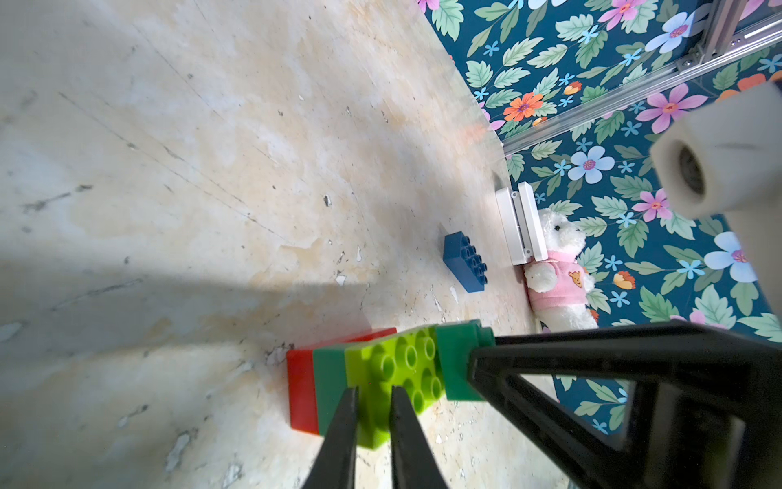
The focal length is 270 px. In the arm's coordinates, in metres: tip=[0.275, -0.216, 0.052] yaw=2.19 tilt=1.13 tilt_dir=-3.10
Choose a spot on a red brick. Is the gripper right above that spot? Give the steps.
Red brick: at (302, 390)
Where the gripper would land: (376, 400)
Error right in the image ≈ -0.010 m
Error up in the image ≈ 0.002 m
Image right, in the arm's axes = (cos(yaw), sin(yaw)) = (cos(2.19), sin(2.19)) = (-0.580, 0.814)
Image up, in the arm's axes = (-sin(yaw), cos(yaw)) = (-0.814, -0.580)
Move = error right × image right + error up × image up = -0.010 × (-0.580, 0.814) + 0.002 × (-0.814, -0.580) = (0.004, -0.009) m
New position = tip + move = (0.275, -0.216) + (0.004, -0.009) = (0.279, -0.225) m
Distance to move = √(0.004² + (-0.009)²) = 0.010 m
Lined up (within 0.02 m)? 0.010 < 0.02, so yes
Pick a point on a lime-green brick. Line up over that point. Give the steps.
Lime-green brick: at (406, 364)
Where the gripper would land: (376, 400)
Error right in the image ≈ 0.004 m
Error up in the image ≈ 0.011 m
Image right, in the arm's axes = (cos(yaw), sin(yaw)) = (cos(2.19), sin(2.19)) = (-0.580, 0.814)
Image up, in the arm's axes = (-sin(yaw), cos(yaw)) = (-0.814, -0.580)
Move = error right × image right + error up × image up = 0.004 × (-0.580, 0.814) + 0.011 × (-0.814, -0.580) = (-0.011, -0.003) m
New position = tip + move = (0.275, -0.216) + (-0.011, -0.003) = (0.264, -0.219) m
Distance to move = √((-0.011)² + (-0.003)²) = 0.011 m
Lined up already (within 0.02 m)? 0.011 < 0.02, so yes
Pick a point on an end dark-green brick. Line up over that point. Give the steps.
End dark-green brick: at (454, 364)
Where the gripper would land: (376, 400)
Error right in the image ≈ 0.036 m
Error up in the image ≈ 0.010 m
Image right, in the arm's axes = (cos(yaw), sin(yaw)) = (cos(2.19), sin(2.19)) = (-0.580, 0.814)
Image up, in the arm's axes = (-sin(yaw), cos(yaw)) = (-0.814, -0.580)
Move = error right × image right + error up × image up = 0.036 × (-0.580, 0.814) + 0.010 × (-0.814, -0.580) = (-0.029, 0.024) m
New position = tip + move = (0.275, -0.216) + (-0.029, 0.024) = (0.246, -0.192) m
Distance to move = √((-0.029)² + 0.024²) = 0.038 m
Lined up already (within 0.02 m)? 0.038 ≥ 0.02, so no
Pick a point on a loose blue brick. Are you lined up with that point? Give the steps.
Loose blue brick: at (463, 262)
Where the gripper would land: (376, 400)
Error right in the image ≈ 0.155 m
Error up in the image ≈ 0.095 m
Image right, in the arm's axes = (cos(yaw), sin(yaw)) = (cos(2.19), sin(2.19)) = (-0.580, 0.814)
Image up, in the arm's axes = (-sin(yaw), cos(yaw)) = (-0.814, -0.580)
Move = error right × image right + error up × image up = 0.155 × (-0.580, 0.814) + 0.095 × (-0.814, -0.580) = (-0.167, 0.071) m
New position = tip + move = (0.275, -0.216) + (-0.167, 0.071) = (0.108, -0.145) m
Distance to move = √((-0.167)² + 0.071²) = 0.181 m
Lined up (within 0.02 m)? 0.181 ≥ 0.02, so no
